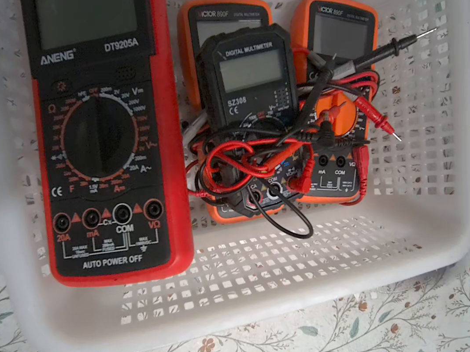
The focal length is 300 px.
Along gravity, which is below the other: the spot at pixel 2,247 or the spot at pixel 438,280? The spot at pixel 438,280
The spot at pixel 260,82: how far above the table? Around 3.7 inches
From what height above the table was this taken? Around 11.4 inches
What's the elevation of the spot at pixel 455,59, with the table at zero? Around 3.7 inches
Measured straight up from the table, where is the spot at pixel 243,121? Around 3.5 inches
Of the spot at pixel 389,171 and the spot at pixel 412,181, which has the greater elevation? The spot at pixel 412,181
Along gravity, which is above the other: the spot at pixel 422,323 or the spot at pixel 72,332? The spot at pixel 72,332
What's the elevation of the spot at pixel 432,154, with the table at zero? Around 2.8 inches
